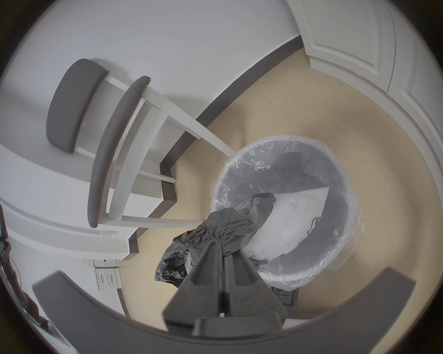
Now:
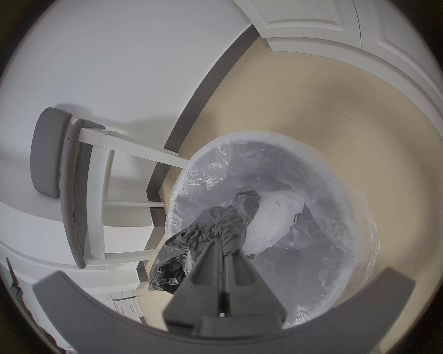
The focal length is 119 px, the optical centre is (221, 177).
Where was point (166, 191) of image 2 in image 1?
[179, 169]
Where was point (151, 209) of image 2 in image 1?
[162, 182]
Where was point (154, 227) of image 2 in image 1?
[163, 200]
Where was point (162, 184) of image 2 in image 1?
[176, 161]
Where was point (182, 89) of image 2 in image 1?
[221, 78]
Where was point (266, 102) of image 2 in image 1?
[296, 112]
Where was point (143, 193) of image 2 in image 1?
[156, 166]
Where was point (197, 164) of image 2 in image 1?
[257, 148]
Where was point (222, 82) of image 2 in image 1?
[257, 81]
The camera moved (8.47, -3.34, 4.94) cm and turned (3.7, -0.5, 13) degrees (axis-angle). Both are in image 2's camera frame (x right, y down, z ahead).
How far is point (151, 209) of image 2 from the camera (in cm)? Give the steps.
In image 1: (162, 182)
Lens distortion: too large to triangulate
Estimated depth ≈ 63.7 cm
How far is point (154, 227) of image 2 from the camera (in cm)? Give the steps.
In image 1: (163, 200)
Lens distortion: too large to triangulate
Estimated depth ≈ 56.9 cm
